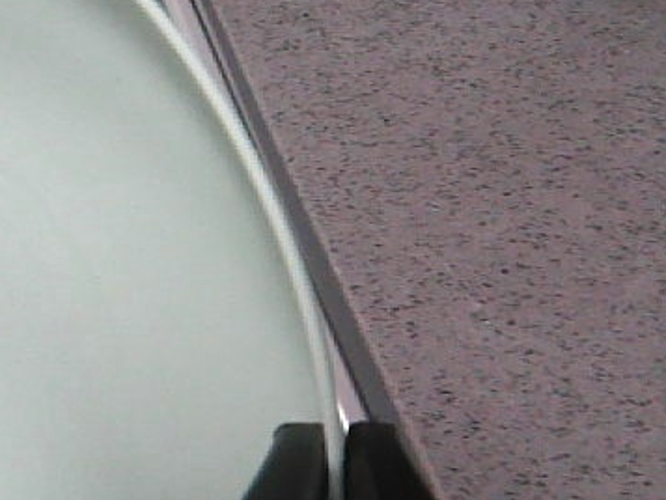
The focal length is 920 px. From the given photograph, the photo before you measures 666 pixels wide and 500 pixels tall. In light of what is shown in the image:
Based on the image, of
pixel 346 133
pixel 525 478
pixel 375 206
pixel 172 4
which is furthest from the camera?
pixel 172 4

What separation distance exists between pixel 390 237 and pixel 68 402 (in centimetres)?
19.5

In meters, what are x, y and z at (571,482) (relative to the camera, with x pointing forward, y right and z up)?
(0.267, 0.069, -0.067)

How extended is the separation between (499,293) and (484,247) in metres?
0.023

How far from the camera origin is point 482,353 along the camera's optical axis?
0.300 m

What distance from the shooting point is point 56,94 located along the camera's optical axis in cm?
15.5

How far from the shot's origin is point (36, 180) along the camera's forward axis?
15.7 centimetres

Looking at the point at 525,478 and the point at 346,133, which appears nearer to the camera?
the point at 525,478

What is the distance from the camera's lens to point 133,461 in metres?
0.153

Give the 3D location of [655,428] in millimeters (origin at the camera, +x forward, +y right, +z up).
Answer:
(279, 97, -54)

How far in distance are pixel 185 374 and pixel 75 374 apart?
21 mm

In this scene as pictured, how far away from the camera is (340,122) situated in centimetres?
38.6

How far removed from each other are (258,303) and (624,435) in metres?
0.171

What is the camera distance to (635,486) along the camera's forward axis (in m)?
0.265

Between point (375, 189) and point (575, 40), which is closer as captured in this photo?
point (375, 189)

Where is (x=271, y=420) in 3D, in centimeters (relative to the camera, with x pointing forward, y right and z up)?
(14.4, -1.0, -2.7)

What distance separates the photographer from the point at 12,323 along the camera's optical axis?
0.160 metres

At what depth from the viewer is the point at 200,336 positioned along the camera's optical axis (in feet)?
0.491

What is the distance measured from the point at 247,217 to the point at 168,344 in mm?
25

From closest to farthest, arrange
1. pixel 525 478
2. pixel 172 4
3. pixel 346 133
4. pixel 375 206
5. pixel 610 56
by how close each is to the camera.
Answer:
pixel 525 478 → pixel 375 206 → pixel 346 133 → pixel 610 56 → pixel 172 4

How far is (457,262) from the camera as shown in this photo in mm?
329

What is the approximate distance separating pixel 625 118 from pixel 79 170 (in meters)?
0.285

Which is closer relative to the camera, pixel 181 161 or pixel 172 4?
pixel 181 161
